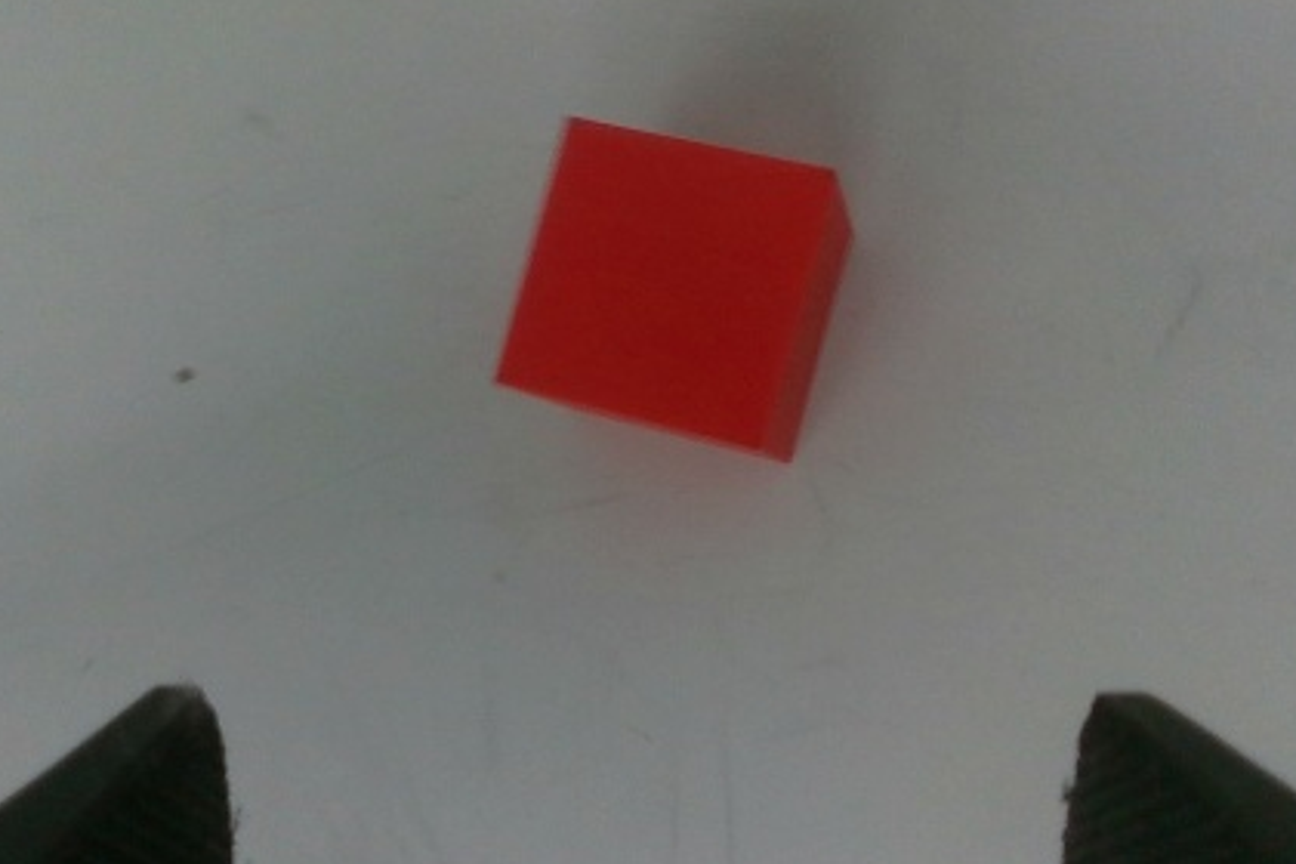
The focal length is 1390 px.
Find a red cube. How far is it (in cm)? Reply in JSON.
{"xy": [689, 229], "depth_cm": 22.8}
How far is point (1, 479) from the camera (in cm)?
31.7
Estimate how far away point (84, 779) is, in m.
0.097
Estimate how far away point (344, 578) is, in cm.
29.3
